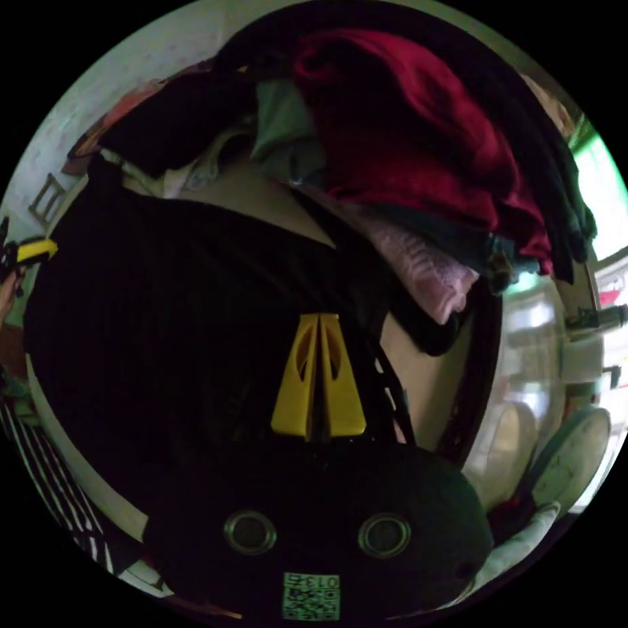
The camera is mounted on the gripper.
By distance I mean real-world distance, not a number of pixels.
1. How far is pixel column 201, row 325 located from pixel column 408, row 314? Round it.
12 in.
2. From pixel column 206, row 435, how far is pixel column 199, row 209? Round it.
13 in.
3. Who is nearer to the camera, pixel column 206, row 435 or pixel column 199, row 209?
Pixel column 206, row 435.
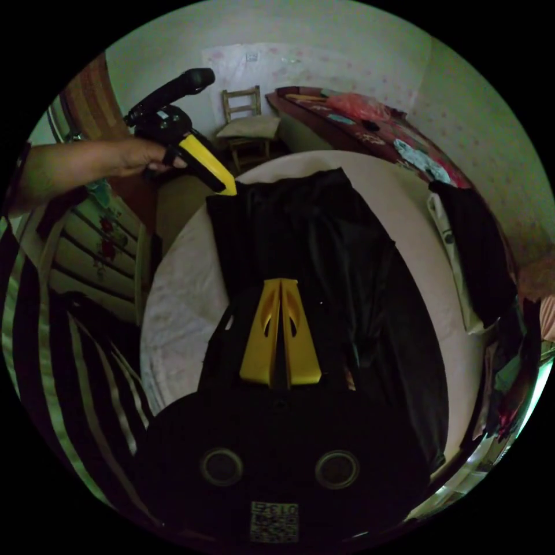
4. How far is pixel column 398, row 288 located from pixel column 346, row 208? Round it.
8 in.
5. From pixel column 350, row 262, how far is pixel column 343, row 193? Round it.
7 in.
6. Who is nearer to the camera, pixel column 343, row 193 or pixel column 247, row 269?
Pixel column 247, row 269.
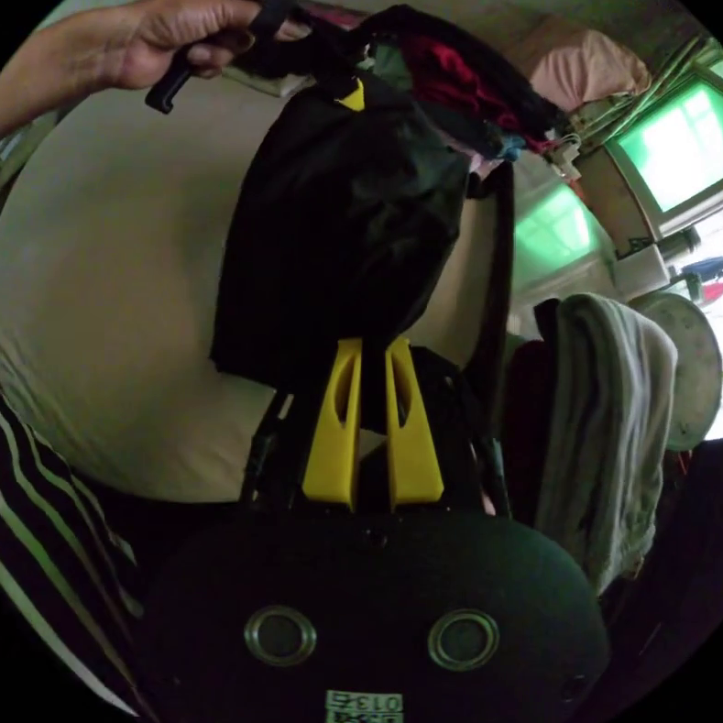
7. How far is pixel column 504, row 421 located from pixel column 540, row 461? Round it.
3 in.
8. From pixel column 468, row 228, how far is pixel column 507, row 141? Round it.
8 in.
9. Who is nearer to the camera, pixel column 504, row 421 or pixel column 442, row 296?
Pixel column 504, row 421.
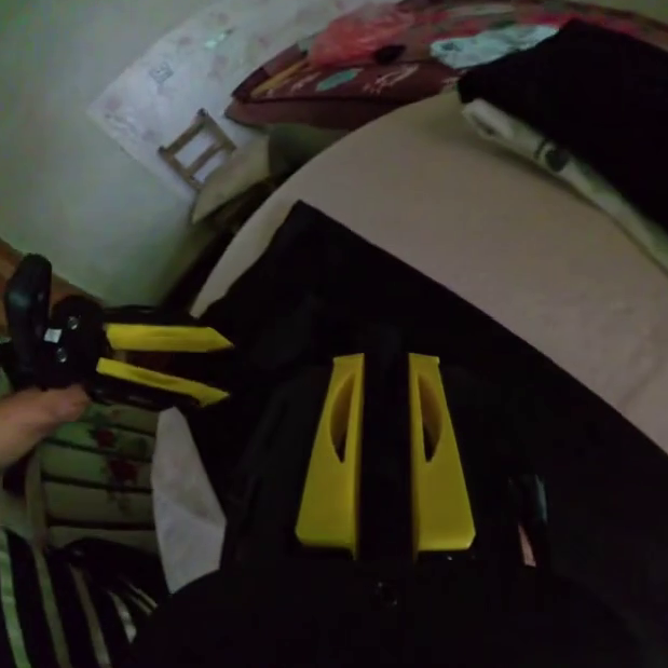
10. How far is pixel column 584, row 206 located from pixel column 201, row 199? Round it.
78 in.
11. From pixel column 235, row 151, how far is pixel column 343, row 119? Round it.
43 in.
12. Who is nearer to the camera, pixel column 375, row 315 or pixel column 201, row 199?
Pixel column 375, row 315.
